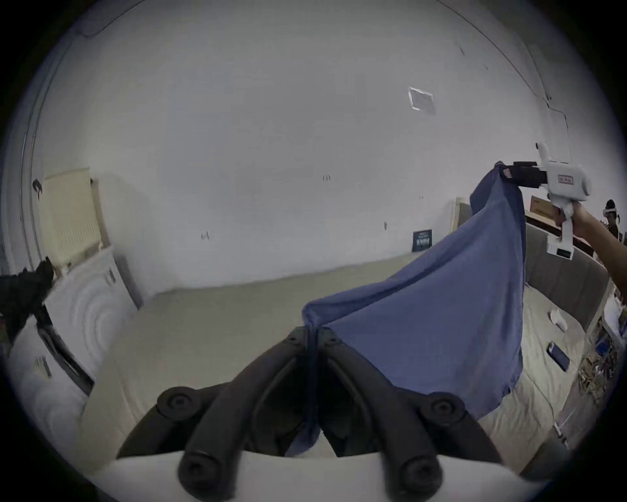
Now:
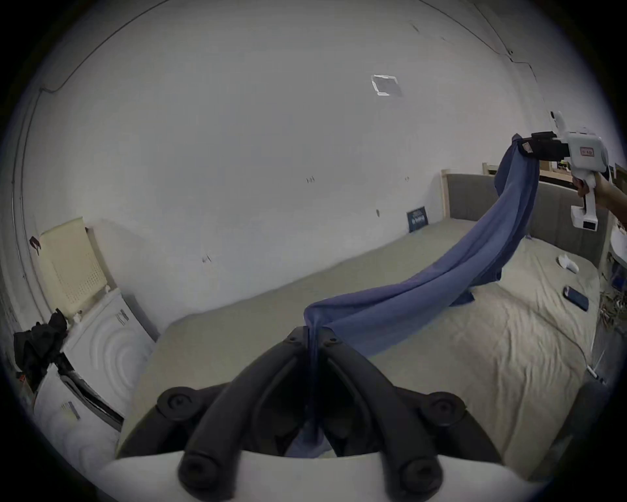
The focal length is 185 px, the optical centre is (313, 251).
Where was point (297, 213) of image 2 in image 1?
[306, 209]
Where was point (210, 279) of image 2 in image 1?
[205, 257]
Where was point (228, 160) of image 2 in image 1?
[248, 142]
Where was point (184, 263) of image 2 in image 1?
[183, 236]
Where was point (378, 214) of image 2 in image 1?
[385, 226]
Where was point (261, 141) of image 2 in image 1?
[285, 129]
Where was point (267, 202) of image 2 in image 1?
[279, 192]
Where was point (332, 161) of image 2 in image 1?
[352, 165]
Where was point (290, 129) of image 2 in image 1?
[317, 124]
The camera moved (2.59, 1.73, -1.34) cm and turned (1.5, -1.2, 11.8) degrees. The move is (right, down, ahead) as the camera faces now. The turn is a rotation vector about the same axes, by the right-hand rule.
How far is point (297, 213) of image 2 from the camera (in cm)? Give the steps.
In image 1: (306, 209)
Lens distortion: small
Corrected for the turn = (306, 209) rotated by (-1.5, 1.2, -11.8) degrees = (302, 216)
Shift in x = 302 − 297 = 5 px, too small to triangulate
Depth ≈ 91.3 cm
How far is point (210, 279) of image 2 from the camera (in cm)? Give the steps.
In image 1: (205, 257)
Lens distortion: too large to triangulate
Depth ≈ 89.1 cm
